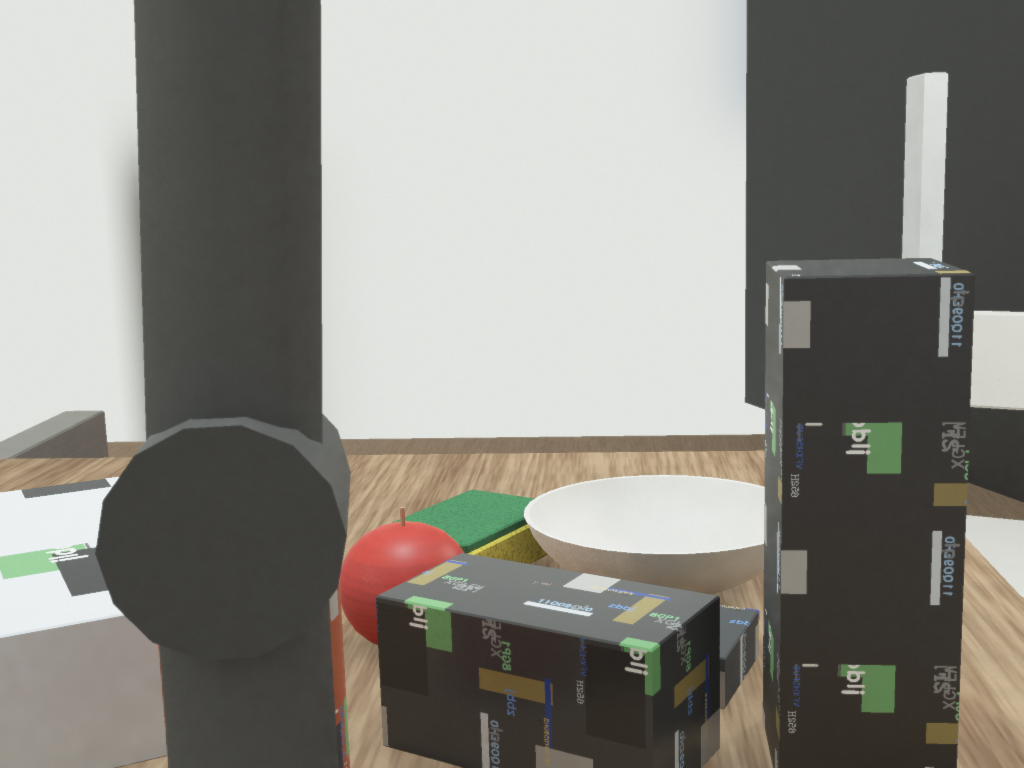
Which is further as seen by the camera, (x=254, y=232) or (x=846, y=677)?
(x=846, y=677)

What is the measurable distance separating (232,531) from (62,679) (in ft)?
0.842

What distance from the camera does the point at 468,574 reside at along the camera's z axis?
1.855 ft

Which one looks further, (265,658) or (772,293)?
(772,293)

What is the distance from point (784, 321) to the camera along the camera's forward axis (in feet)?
1.530

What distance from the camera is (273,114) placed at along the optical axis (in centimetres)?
31.2

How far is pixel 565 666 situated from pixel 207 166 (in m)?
0.268

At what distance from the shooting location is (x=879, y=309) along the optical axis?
0.462m

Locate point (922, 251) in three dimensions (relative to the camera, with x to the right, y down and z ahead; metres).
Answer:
(0.842, -0.272, 2.551)

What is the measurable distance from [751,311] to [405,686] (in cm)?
528.1

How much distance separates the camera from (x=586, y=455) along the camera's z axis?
1.084 metres

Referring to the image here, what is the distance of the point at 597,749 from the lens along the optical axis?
49.4cm

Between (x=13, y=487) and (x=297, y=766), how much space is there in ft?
2.540

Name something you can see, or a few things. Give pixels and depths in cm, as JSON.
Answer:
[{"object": "box", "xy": [865, 510], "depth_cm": 47.6}]

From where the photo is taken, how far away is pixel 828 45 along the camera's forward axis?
491.0 cm

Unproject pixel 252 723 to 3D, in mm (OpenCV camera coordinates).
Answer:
(-70, 91, 335)

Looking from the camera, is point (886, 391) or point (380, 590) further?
point (380, 590)

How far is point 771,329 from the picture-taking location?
51.2 cm
